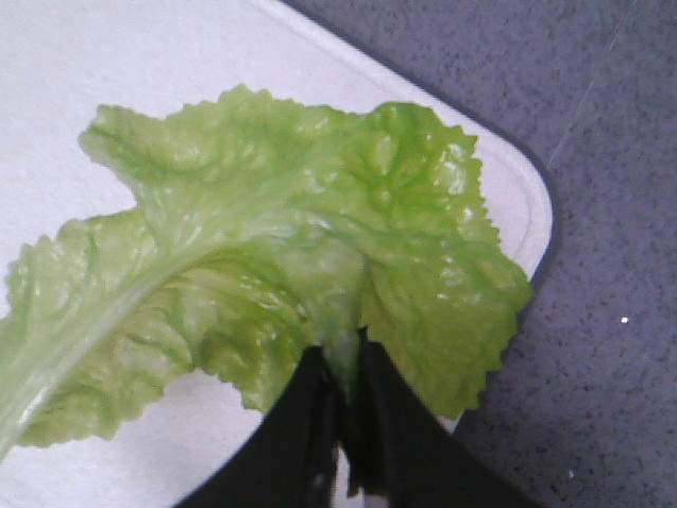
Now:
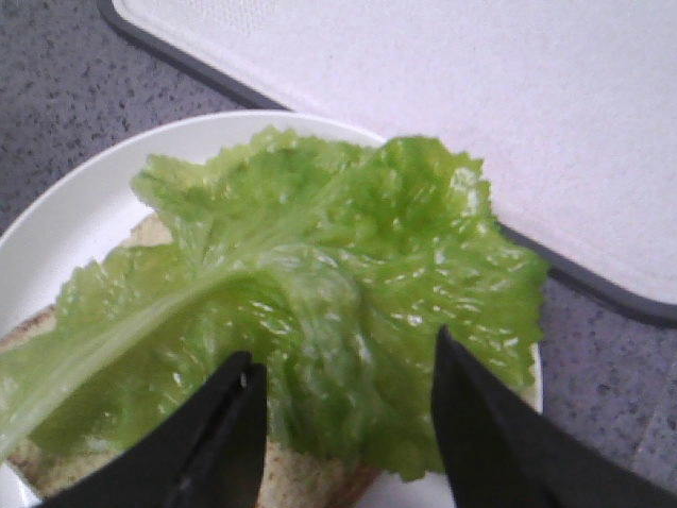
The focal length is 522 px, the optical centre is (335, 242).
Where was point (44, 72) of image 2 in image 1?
out of view
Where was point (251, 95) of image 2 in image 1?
out of view
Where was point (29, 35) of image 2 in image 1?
out of view
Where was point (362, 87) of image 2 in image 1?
out of view
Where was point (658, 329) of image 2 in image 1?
out of view
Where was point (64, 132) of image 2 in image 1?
out of view
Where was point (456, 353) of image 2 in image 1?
on the gripper
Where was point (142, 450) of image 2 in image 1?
on the gripper
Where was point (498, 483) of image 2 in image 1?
on the gripper
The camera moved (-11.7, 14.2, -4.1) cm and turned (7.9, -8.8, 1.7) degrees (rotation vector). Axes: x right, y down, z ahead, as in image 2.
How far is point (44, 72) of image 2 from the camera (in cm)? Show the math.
In image 1: out of view, so can't triangulate
Depth ≈ 24.5 cm
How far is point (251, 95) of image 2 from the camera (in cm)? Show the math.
In image 1: out of view, so can't triangulate
Depth ≈ 22.8 cm
